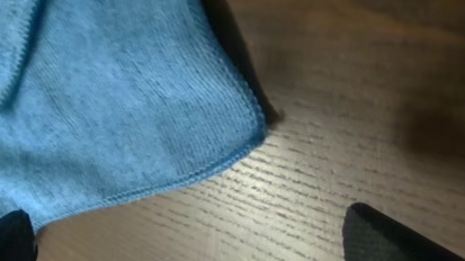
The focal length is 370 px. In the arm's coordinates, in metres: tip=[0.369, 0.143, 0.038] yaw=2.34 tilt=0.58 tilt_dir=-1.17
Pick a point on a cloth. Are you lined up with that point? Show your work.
Cloth: at (82, 105)
Going straight down, the gripper lands at: (251, 169)
Offset right in the image ≈ -0.083 m
Offset up in the image ≈ 0.015 m
Image right, in the arm's axes = (cos(yaw), sin(yaw)) = (cos(2.34), sin(2.34)) = (-0.696, 0.718)
Image up, in the arm's axes = (-sin(yaw), cos(yaw)) = (-0.718, -0.696)
Move = offset right × image right + offset up × image up = -0.083 × (-0.696, 0.718) + 0.015 × (-0.718, -0.696) = (0.047, -0.070) m
New position = tip + move = (0.369, 0.143) + (0.047, -0.070) = (0.416, 0.073) m
Length of the move = √(0.047² + (-0.070)²) = 0.084 m
Lined up (within 0.02 m)? 0.084 ≥ 0.02, so no
